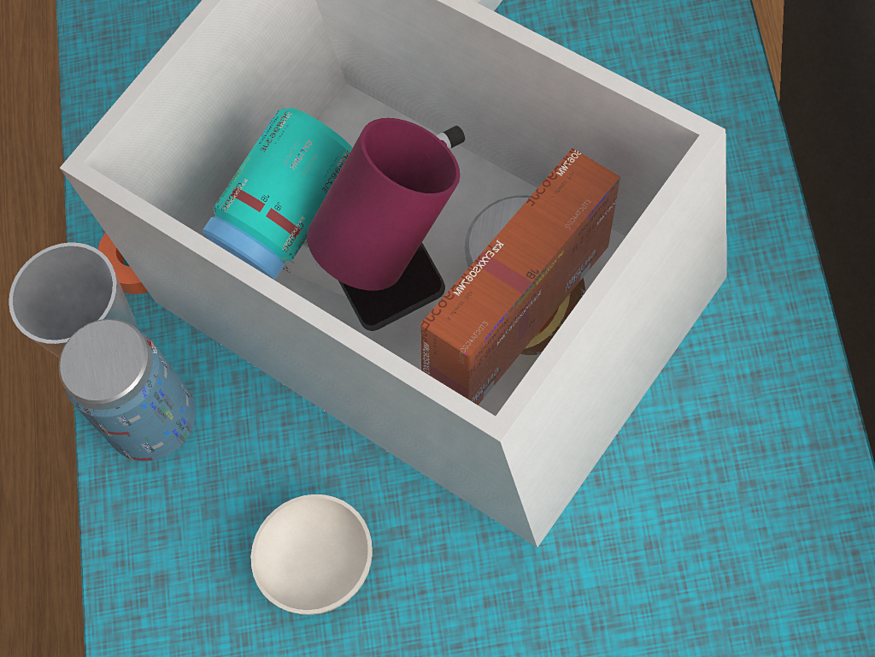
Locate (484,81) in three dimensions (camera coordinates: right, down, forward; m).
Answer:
(0.035, -0.183, 1.258)

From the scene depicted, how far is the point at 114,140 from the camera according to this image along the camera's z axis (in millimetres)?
1201

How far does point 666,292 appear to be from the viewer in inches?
46.85

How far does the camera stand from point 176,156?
127.7 centimetres

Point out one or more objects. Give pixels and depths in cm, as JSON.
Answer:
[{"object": "box", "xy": [520, 278], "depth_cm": 112.3}]

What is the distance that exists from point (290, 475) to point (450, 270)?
207 mm

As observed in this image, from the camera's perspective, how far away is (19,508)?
216.1 cm

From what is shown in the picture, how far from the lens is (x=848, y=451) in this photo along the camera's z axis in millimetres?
1238

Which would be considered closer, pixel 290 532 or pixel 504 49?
pixel 504 49

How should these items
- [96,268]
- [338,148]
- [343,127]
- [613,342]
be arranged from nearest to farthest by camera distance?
[613,342] → [338,148] → [96,268] → [343,127]

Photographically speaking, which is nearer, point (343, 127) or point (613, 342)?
point (613, 342)

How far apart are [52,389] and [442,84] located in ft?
3.542

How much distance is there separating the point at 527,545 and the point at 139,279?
0.375 metres

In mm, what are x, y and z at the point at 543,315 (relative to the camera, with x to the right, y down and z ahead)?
(75, -9, 1194)

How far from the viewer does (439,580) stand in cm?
124.6

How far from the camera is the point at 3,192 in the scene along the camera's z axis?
2.367 metres

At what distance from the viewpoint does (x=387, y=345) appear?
4.363 feet

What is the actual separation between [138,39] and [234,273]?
44.7 cm
